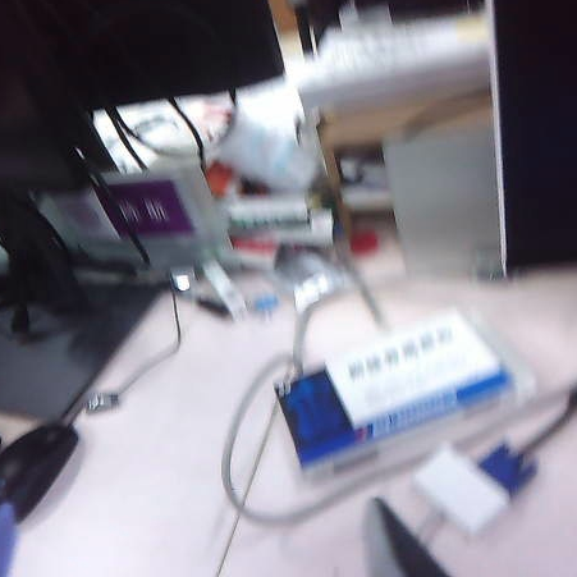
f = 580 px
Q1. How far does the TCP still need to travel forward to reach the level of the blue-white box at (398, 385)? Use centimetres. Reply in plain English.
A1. Ignoring sideways offset, the blue-white box at (398, 385) is ahead of the fingertips along the gripper's axis by 33.1 centimetres.

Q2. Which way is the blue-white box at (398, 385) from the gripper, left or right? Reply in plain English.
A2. The blue-white box at (398, 385) lies to the gripper's right.

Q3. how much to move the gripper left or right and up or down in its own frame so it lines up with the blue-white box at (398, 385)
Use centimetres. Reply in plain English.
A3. To center the blue-white box at (398, 385) on the tool axis, the gripper moves 14.2 centimetres right and 25.3 centimetres down.

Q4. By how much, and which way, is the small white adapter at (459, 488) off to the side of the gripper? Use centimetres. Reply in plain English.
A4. Taken left-right from the claw, the small white adapter at (459, 488) is located 16.7 centimetres right.

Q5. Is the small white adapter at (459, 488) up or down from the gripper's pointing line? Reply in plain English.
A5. For pointing at the small white adapter at (459, 488), the required vertical shift in the gripper's frame is down.

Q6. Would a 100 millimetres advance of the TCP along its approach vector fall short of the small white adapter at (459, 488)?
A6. yes

